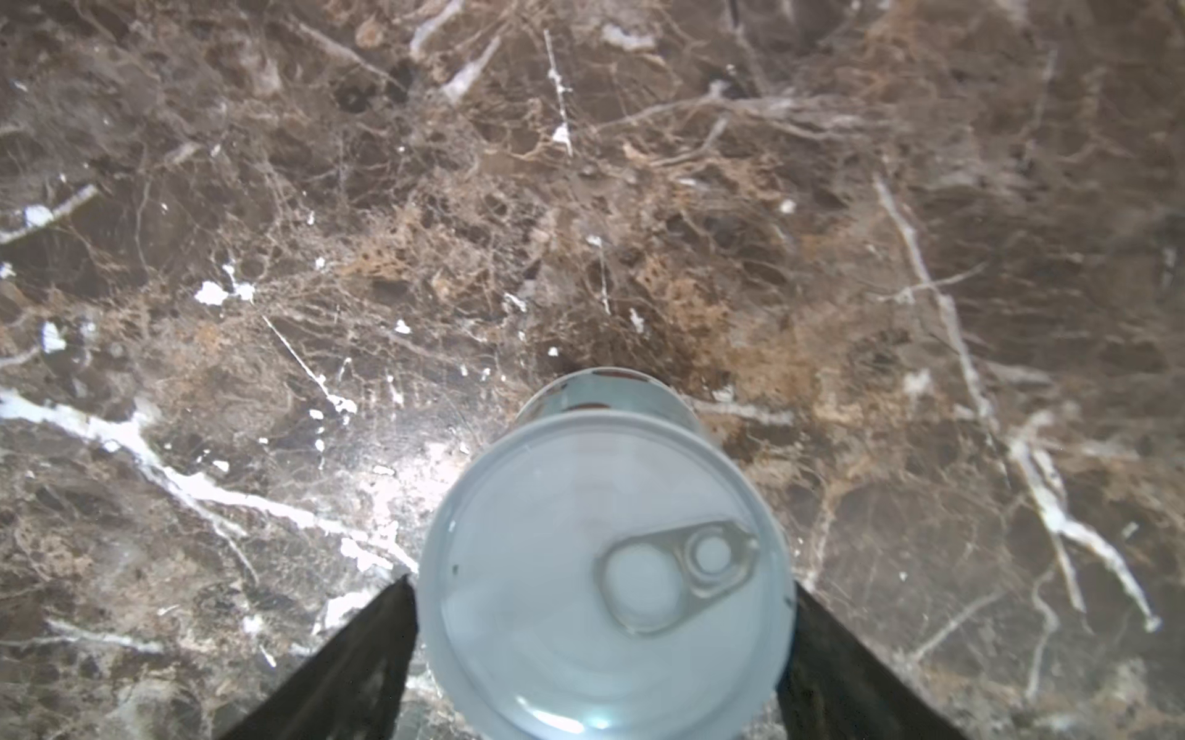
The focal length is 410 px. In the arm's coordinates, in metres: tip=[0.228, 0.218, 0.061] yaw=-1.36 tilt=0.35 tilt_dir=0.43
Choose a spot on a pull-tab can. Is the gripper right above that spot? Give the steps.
Pull-tab can: pixel (545, 628)
Where the gripper would land: (587, 601)
Offset right in the image ≈ -0.006 m
Offset up in the image ≈ 0.009 m (as if seen from straight overhead; perspective puts the point's pixel below the landing spot)
Image right, in the arm's axes = (cos(yaw), sin(yaw)) = (cos(-1.36), sin(-1.36)) = (0.209, -0.978)
Image up, in the arm's axes = (-sin(yaw), cos(yaw)) = (0.978, 0.209)
Move = offset right * image right + offset up * image up = -0.006 * (0.209, -0.978) + 0.009 * (0.978, 0.209) = (0.008, 0.008) m
Goal = tip + move = (0.228, 0.218) + (0.008, 0.008) = (0.236, 0.226) m
Distance to move = sqrt(0.008^2 + 0.008^2) = 0.011 m
Lined up (within 0.02 m)? 0.011 < 0.02, so yes
